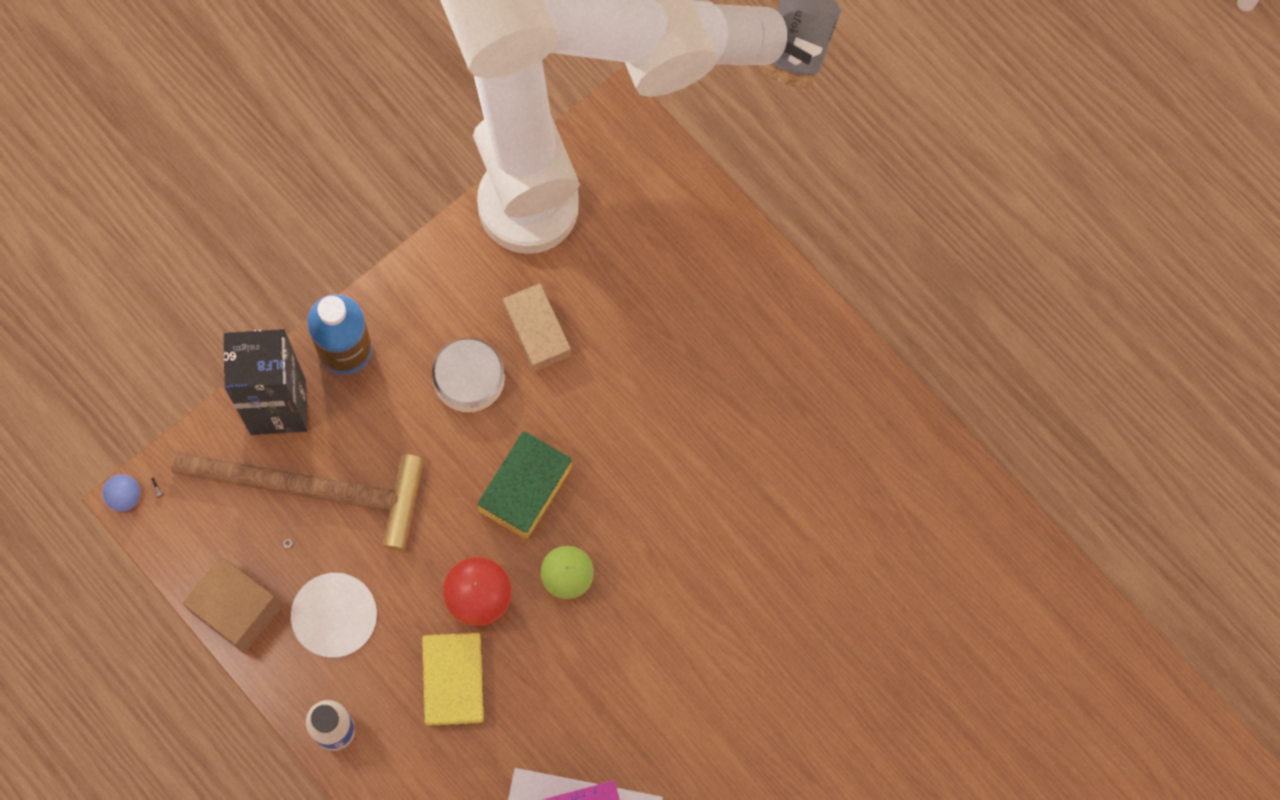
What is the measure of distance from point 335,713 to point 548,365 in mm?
499

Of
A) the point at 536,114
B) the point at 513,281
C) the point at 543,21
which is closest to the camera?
the point at 543,21

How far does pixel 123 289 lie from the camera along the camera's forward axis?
324.9 centimetres

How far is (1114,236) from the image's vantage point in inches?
130.98

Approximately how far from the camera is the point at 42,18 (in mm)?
3364

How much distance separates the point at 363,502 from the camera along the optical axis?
250.3 centimetres

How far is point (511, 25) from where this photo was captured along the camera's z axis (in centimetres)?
202.7

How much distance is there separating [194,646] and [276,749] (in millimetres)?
193

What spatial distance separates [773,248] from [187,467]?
2.461ft

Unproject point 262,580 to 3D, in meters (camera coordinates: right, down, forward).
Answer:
(-0.439, 0.210, 2.495)

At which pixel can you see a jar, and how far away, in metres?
(809, 29), 2.413 metres

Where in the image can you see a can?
[468,374]

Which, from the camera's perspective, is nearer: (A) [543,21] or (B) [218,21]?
(A) [543,21]

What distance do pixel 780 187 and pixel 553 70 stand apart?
0.40 metres

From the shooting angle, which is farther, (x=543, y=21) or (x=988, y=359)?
(x=988, y=359)

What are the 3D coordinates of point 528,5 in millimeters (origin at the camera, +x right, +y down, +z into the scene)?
(-106, -375, 2040)

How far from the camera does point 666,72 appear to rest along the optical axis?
7.396ft

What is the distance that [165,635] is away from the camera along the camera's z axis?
122.49 inches

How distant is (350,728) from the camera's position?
7.885ft
